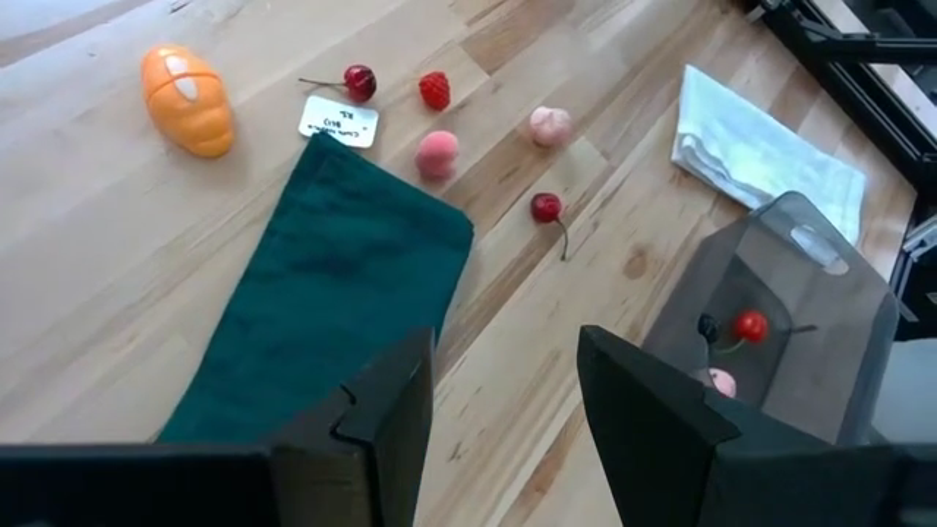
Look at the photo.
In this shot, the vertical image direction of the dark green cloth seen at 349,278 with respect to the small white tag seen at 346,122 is down.
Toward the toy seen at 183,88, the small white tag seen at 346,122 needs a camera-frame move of 7.7 centimetres to the left, 0.0 centimetres up and 6.4 centimetres back.
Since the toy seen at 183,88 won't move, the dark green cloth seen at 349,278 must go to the left in the image to meet it.
